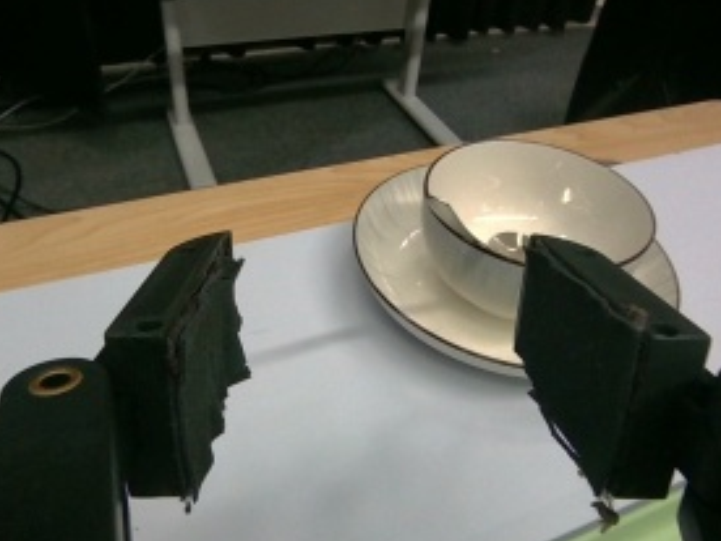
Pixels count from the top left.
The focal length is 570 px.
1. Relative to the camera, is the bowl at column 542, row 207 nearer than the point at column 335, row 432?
no
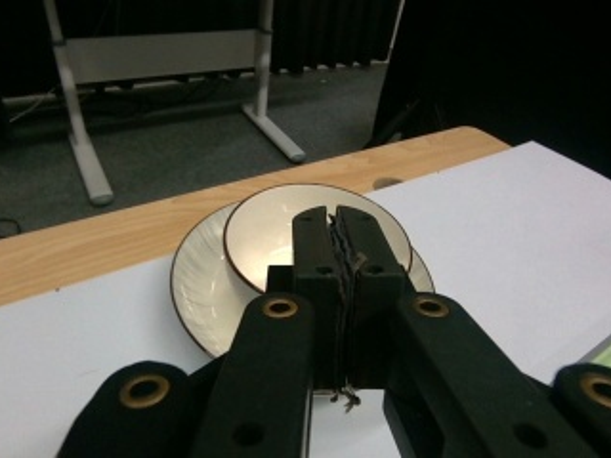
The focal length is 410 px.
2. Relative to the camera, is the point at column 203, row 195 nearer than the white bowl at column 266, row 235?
no
